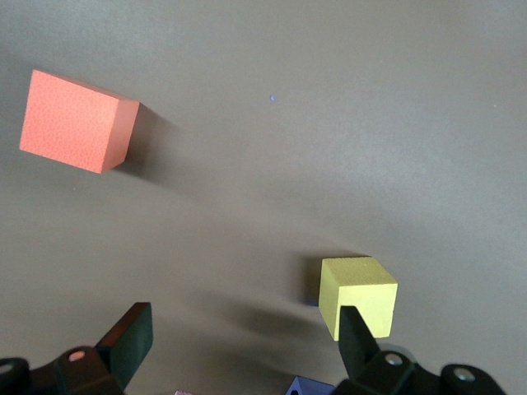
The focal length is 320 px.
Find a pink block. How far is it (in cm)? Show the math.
Pixel: (77, 123)
Edges: (64, 162), (88, 85)
Size in pixels = sqrt((88 - 64)^2 + (162 - 85)^2) = 81 px
Actual size: about 6.1 cm
Depth = focal length * actual size / size in pixels = 320 * 6.1 / 81 = 24.1 cm
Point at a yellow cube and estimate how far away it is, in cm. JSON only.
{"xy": [359, 283], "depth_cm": 30.4}
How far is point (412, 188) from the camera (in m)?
0.344
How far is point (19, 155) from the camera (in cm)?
29.4
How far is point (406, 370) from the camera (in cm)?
9.9
